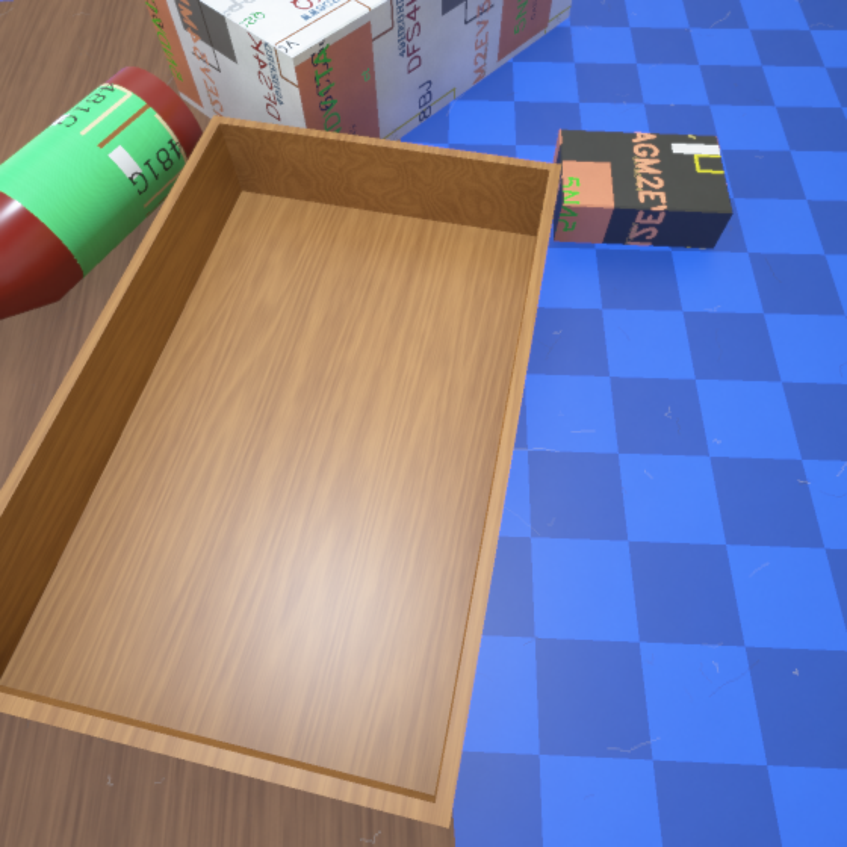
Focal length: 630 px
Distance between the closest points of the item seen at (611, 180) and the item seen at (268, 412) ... 0.004 metres
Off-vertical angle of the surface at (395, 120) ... 0°
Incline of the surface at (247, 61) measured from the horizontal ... 90°
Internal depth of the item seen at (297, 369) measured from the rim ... 0.040 metres
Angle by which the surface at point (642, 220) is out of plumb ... 0°
